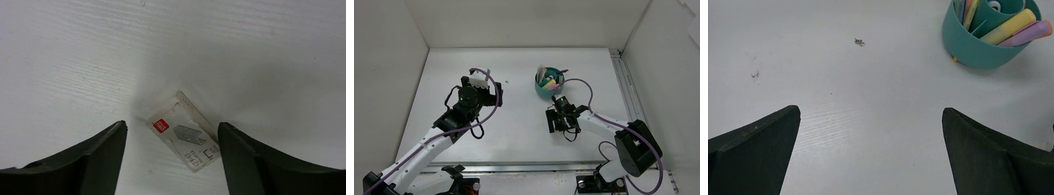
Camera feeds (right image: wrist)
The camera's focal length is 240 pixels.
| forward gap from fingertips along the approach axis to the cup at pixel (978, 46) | 20 cm |
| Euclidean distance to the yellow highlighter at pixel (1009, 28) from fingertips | 31 cm |
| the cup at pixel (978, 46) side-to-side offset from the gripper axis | 16 cm right |
